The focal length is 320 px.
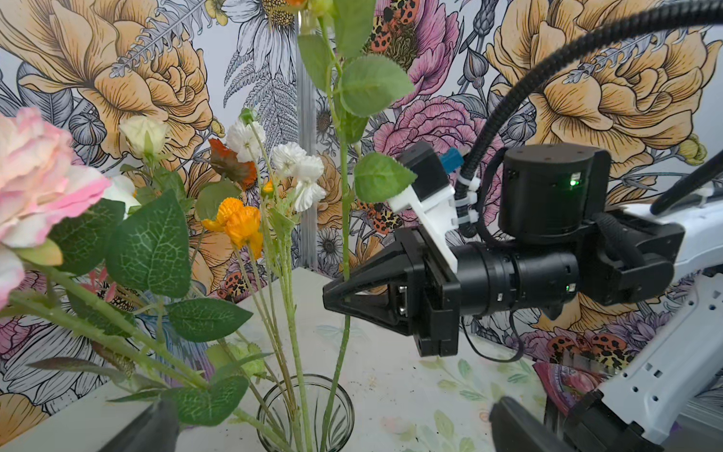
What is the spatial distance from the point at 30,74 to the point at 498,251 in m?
0.66

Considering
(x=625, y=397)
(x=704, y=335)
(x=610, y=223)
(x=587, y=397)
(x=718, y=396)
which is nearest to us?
(x=610, y=223)

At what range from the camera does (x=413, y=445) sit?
52.8cm

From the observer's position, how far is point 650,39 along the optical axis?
0.56 m

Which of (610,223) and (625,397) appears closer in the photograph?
(610,223)

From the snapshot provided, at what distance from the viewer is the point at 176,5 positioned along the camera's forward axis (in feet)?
1.96

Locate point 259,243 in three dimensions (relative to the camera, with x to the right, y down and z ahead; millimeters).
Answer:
(-125, 20, 378)

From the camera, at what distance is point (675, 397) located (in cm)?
39.5

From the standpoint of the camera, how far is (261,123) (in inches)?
32.74

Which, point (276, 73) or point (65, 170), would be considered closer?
point (65, 170)

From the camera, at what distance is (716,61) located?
537 millimetres

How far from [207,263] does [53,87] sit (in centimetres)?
42.5

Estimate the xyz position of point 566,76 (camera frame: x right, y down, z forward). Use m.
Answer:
(0.369, -0.254, 0.628)

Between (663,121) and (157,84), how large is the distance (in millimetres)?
892

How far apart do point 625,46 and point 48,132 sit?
0.76 metres

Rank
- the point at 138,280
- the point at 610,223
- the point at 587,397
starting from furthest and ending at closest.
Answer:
1. the point at 587,397
2. the point at 610,223
3. the point at 138,280

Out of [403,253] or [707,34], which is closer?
[403,253]

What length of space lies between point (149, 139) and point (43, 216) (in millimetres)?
525

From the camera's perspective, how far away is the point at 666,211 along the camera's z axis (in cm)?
30.5

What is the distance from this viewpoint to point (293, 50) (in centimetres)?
86.8

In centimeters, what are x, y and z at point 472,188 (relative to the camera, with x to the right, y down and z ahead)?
(8.3, -2.7, 25.6)

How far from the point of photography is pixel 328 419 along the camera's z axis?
0.34 metres

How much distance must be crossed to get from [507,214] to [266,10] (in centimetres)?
77.6
